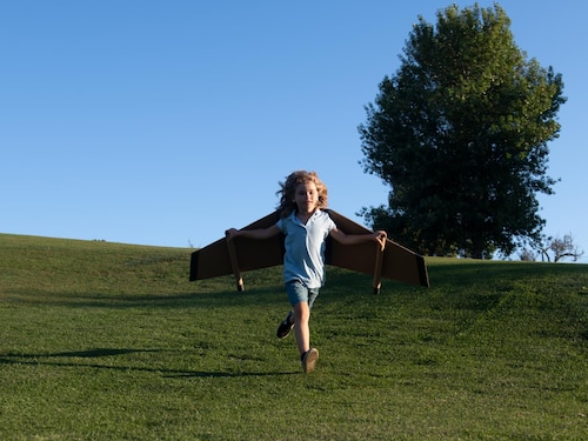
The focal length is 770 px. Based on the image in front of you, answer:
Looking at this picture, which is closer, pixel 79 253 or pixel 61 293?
pixel 61 293

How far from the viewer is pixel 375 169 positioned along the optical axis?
37559 millimetres

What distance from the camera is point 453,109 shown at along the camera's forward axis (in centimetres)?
3395

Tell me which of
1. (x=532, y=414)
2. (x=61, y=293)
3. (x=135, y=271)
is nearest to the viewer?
(x=532, y=414)

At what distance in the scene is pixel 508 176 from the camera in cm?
3498

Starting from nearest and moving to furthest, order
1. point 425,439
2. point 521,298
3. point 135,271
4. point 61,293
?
point 425,439 → point 521,298 → point 61,293 → point 135,271

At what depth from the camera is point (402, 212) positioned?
3557 centimetres

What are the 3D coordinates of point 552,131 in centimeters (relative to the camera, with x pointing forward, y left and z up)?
(3565, -1196, 414)

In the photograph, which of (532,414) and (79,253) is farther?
(79,253)

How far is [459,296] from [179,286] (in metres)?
7.30

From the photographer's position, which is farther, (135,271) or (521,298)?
(135,271)

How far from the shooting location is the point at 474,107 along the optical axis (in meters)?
34.4

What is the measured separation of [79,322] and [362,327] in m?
4.43

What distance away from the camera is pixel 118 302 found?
15.6 meters

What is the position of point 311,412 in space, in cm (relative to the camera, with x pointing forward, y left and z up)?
(619, -14, -155)

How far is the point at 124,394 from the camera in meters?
7.07

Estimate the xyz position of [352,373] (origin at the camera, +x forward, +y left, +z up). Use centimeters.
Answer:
(824, -62, -164)

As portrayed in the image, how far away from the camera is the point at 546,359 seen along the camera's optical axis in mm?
9355

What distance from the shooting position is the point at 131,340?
34.1 ft

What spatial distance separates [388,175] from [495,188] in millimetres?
5053

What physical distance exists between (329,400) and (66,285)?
12.8 m

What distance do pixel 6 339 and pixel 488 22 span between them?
107ft

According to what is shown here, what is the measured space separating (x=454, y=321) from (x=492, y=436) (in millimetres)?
6770
